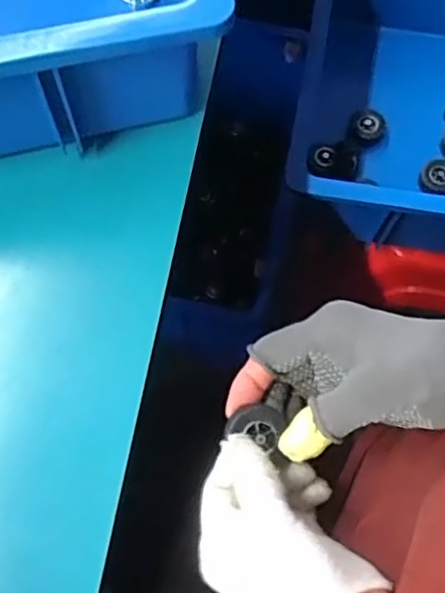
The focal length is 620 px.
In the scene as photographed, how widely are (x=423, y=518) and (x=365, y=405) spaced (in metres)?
0.07

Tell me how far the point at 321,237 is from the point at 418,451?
1.494ft

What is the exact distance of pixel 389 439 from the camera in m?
0.39

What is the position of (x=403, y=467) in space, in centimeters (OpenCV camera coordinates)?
(10.7, 10.2, 36.7)

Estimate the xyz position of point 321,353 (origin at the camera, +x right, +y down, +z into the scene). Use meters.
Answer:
(0.059, 0.034, 0.367)

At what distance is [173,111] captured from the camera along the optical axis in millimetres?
381

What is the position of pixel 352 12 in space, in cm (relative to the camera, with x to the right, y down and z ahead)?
(14.2, -31.1, 70.3)

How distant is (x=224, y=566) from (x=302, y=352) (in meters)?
0.13

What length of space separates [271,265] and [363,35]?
0.29 metres

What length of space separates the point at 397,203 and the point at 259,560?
32.6cm

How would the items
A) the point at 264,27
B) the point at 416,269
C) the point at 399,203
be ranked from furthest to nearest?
the point at 264,27 → the point at 416,269 → the point at 399,203

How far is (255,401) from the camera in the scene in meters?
0.38

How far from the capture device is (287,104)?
1.01 meters

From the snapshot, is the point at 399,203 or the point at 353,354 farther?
the point at 399,203

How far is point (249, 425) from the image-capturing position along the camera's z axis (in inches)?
14.34

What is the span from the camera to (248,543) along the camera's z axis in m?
0.34

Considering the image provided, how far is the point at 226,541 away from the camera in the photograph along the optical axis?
0.35m

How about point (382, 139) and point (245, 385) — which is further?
point (382, 139)

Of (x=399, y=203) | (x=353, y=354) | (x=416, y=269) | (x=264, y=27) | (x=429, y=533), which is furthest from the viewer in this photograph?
(x=264, y=27)

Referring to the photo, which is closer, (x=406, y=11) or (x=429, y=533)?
(x=429, y=533)

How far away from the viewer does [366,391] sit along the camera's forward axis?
344 millimetres

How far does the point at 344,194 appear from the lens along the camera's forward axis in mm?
542
